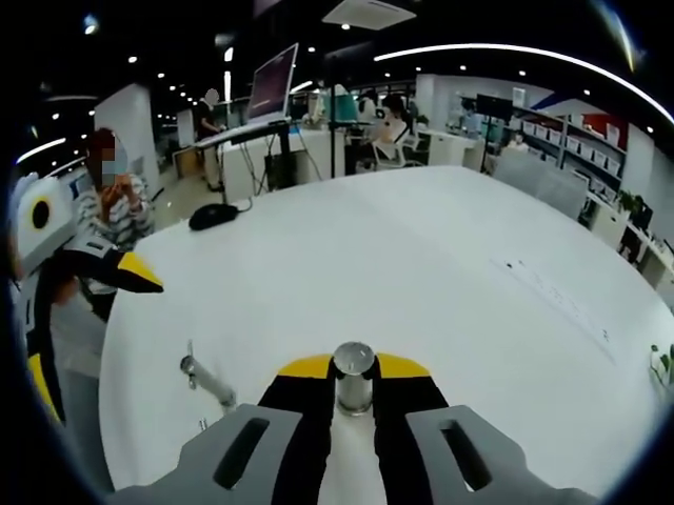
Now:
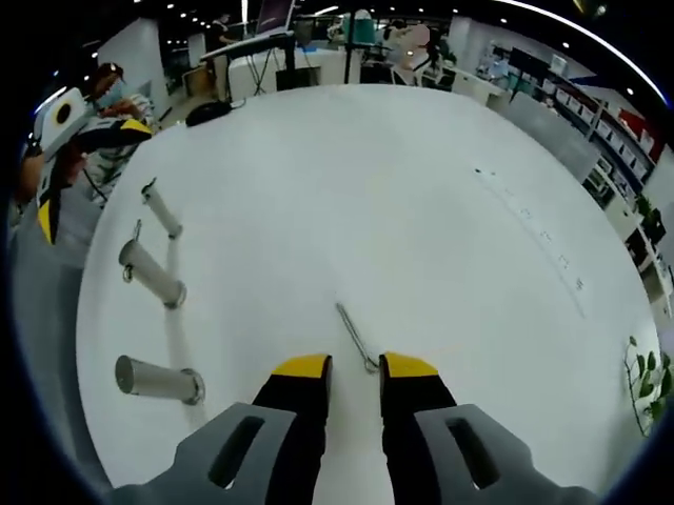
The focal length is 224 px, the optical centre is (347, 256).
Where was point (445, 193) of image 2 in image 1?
[491, 304]
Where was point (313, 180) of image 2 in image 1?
[371, 322]
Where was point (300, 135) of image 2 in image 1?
[332, 256]
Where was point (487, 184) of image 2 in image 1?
[517, 277]
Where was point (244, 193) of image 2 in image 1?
[297, 344]
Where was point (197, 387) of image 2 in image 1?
out of view
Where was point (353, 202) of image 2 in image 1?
[420, 344]
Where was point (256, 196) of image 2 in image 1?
[314, 349]
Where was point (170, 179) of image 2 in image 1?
[187, 308]
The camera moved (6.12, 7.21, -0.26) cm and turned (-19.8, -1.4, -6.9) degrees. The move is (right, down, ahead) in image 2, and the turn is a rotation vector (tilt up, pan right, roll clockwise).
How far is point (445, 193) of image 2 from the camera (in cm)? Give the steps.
Match in image 1: (491, 304)
Lens distortion: too large to triangulate
Estimated depth ≈ 23.0 cm
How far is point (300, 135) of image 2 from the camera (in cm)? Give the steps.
Match in image 1: (332, 256)
Lens distortion: too large to triangulate
Estimated depth ≈ 28.5 cm
